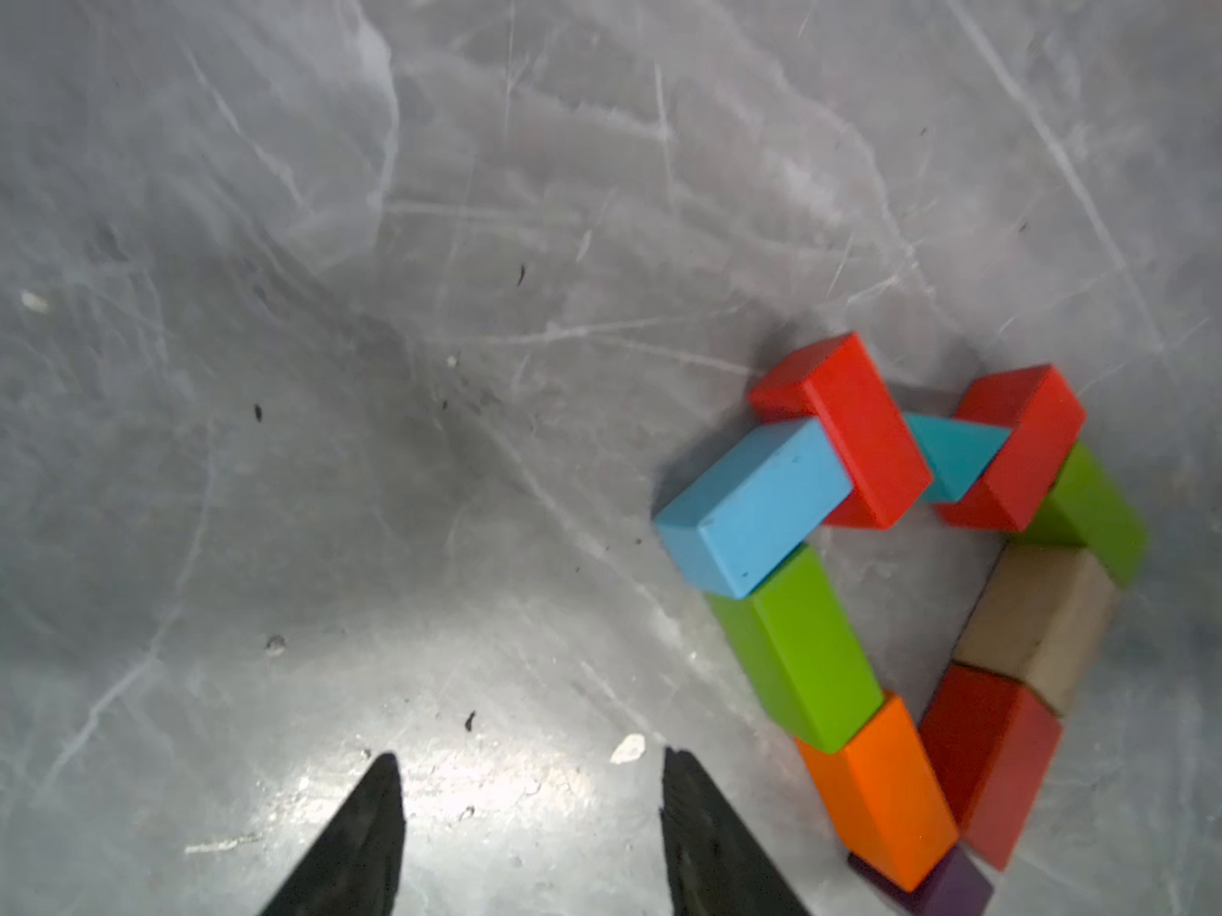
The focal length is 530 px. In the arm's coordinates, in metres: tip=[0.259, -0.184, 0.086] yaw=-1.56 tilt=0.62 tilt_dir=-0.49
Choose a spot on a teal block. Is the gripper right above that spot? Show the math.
Teal block: pixel (957, 443)
Spot straight below the gripper: (472, 664)
Error right in the image ≈ 0.172 m
Error up in the image ≈ 0.067 m
Image right, in the arm's axes = (cos(yaw), sin(yaw)) = (cos(-1.56), sin(-1.56)) = (0.011, -1.000)
Image up, in the arm's axes = (-sin(yaw), cos(yaw)) = (1.000, 0.011)
Move = error right · image right + error up · image up = 0.172 · (0.011, -1.000) + 0.067 · (1.000, 0.011) = (0.069, -0.171) m
Target = tip + move = (0.259, -0.184) + (0.069, -0.171) = (0.328, -0.355) m
Distance to move = √(0.069² + (-0.171)²) = 0.184 m
Lined up (within 0.02 m)? 0.184 ≥ 0.02, so no
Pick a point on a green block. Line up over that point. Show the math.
Green block: pixel (787, 628)
Spot straight below the gripper: (472, 664)
Error right in the image ≈ 0.097 m
Error up in the image ≈ 0.009 m
Image right, in the arm's axes = (cos(yaw), sin(yaw)) = (cos(-1.56), sin(-1.56)) = (0.011, -1.000)
Image up, in the arm's axes = (-sin(yaw), cos(yaw)) = (1.000, 0.011)
Move = error right · image right + error up · image up = 0.097 · (0.011, -1.000) + 0.009 · (1.000, 0.011) = (0.010, -0.097) m
Target = tip + move = (0.259, -0.184) + (0.010, -0.097) = (0.269, -0.281) m
Distance to move = √(0.010² + (-0.097)²) = 0.098 m
Lined up to begin with (within 0.02 m)? 0.098 ≥ 0.02, so no
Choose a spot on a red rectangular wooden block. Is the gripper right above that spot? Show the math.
Red rectangular wooden block: pixel (1025, 400)
Spot straight below the gripper: (472, 664)
Error right in the image ≈ 0.212 m
Error up in the image ≈ 0.085 m
Image right, in the arm's axes = (cos(yaw), sin(yaw)) = (cos(-1.56), sin(-1.56)) = (0.011, -1.000)
Image up, in the arm's axes = (-sin(yaw), cos(yaw)) = (1.000, 0.011)
Move = error right · image right + error up · image up = 0.212 · (0.011, -1.000) + 0.085 · (1.000, 0.011) = (0.087, -0.211) m
Target = tip + move = (0.259, -0.184) + (0.087, -0.211) = (0.346, -0.395) m
Distance to move = √(0.087² + (-0.211)²) = 0.228 m
Lined up (within 0.02 m)? 0.228 ≥ 0.02, so no
